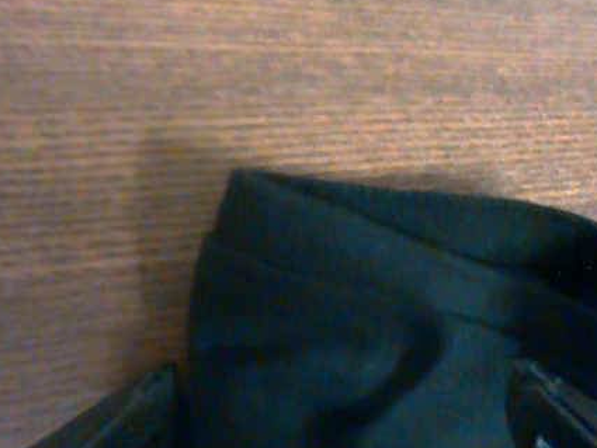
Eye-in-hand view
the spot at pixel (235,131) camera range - 4.5 inches
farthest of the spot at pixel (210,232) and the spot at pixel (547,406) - the spot at pixel (210,232)
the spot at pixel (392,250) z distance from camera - 4.2 inches
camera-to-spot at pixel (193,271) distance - 4.2 inches
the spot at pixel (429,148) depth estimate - 4.8 inches
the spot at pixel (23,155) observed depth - 4.1 inches
